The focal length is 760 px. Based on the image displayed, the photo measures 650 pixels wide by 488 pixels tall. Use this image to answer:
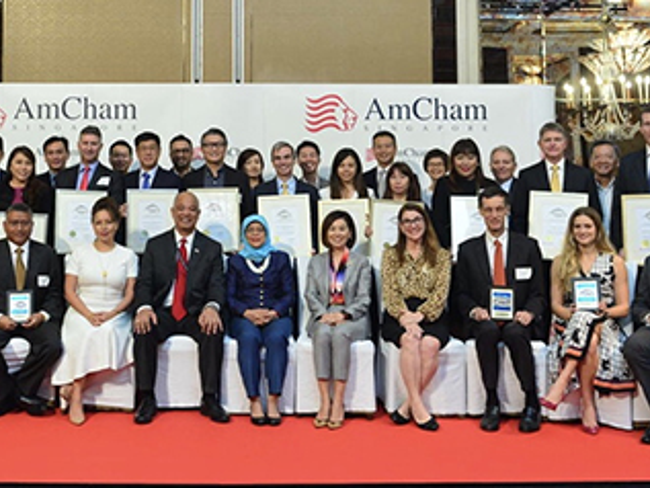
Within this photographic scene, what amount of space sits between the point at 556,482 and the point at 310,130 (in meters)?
4.28

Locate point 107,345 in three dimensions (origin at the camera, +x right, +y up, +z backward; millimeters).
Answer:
(-1305, -611, -4443)

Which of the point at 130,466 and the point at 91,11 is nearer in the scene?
the point at 130,466

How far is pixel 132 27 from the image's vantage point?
7823 millimetres

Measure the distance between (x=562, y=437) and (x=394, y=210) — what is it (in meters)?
1.91

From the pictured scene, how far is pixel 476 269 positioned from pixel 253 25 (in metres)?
4.29

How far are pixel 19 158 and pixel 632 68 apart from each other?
617cm

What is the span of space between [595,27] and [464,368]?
502cm

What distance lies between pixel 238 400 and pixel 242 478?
52.5 inches

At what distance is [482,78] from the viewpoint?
8.06 meters

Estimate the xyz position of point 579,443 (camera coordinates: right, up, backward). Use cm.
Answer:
(130, -103, -410)

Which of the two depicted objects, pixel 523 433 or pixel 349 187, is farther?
pixel 349 187

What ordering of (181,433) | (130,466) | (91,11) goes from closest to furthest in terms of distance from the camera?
(130,466), (181,433), (91,11)

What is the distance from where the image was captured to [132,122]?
6773 millimetres

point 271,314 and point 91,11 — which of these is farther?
point 91,11

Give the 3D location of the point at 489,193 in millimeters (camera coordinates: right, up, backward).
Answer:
(991, 307, -4787)

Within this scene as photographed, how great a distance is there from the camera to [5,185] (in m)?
5.34

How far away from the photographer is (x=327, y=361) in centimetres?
443

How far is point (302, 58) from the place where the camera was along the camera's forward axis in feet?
26.2

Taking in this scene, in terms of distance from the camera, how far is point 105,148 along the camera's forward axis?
679cm

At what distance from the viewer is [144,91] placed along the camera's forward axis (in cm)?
678

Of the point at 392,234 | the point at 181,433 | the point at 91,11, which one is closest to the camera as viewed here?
the point at 181,433

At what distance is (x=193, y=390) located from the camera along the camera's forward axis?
4.62 m
